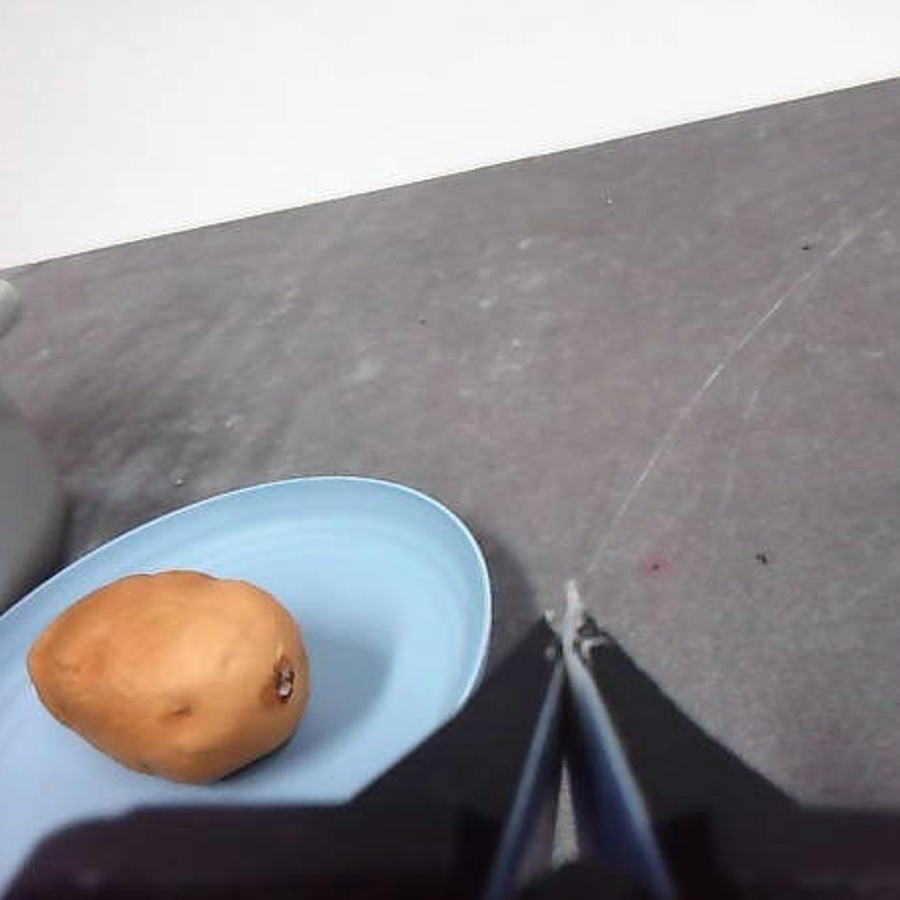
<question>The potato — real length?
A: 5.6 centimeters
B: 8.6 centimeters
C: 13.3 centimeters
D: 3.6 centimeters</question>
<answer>B</answer>
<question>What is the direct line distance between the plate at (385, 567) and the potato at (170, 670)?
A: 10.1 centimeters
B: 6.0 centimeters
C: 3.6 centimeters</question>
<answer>A</answer>
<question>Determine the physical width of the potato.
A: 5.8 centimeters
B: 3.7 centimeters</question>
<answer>A</answer>
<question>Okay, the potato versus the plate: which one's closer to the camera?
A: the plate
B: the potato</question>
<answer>B</answer>
